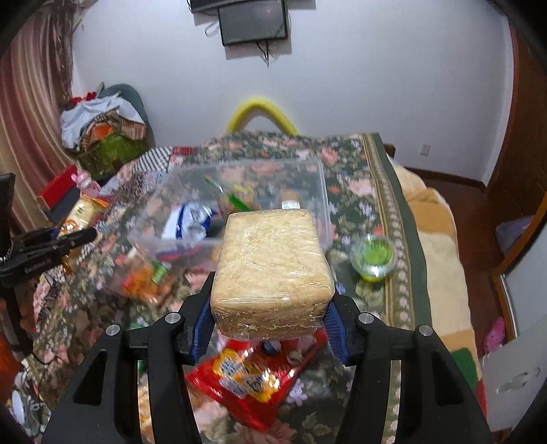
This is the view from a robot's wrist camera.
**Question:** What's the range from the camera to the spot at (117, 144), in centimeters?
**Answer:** 116.3 centimeters, roughly.

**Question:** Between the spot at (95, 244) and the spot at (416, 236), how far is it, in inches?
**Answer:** About 27.3 inches, straight-line.

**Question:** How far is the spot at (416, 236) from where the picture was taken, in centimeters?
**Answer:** Estimated at 25.8 centimeters.

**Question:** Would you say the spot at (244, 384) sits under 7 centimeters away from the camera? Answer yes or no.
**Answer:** no

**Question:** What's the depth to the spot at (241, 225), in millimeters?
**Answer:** Around 126 millimeters.

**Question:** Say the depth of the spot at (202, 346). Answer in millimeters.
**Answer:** Close to 71 millimeters.

